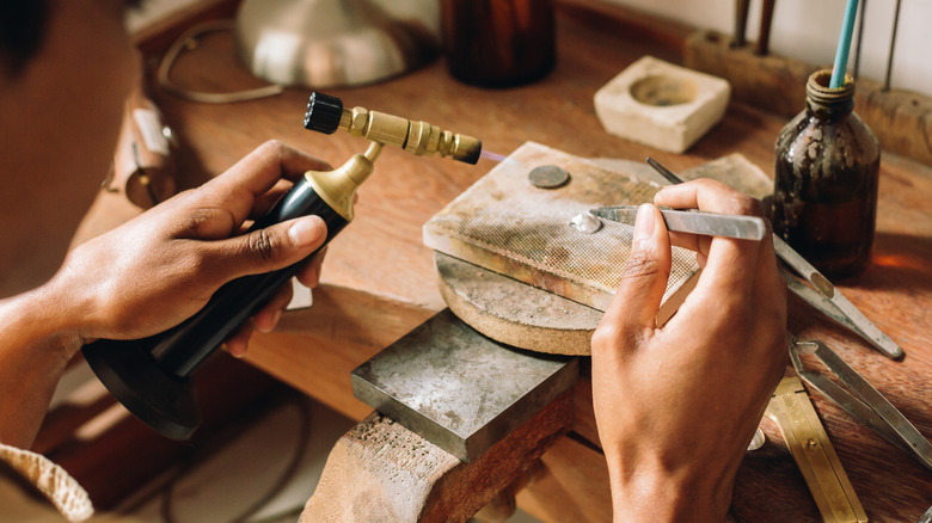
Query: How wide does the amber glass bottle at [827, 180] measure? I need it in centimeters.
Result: 4.9 cm
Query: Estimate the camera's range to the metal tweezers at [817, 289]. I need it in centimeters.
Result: 62.0 cm
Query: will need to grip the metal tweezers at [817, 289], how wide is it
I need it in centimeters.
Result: 1.4 cm
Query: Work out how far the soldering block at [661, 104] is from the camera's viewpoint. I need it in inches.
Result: 31.5 in
